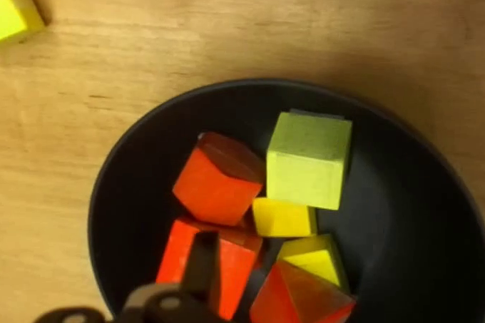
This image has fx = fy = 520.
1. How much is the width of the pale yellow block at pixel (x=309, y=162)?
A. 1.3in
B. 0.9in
A.
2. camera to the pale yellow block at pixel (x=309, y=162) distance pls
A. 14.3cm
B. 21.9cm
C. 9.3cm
B.
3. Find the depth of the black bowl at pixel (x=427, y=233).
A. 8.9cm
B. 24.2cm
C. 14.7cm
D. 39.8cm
B.
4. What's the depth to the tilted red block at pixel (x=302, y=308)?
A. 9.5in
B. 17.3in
A.
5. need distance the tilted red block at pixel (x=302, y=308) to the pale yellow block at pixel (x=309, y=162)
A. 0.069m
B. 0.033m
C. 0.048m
A.
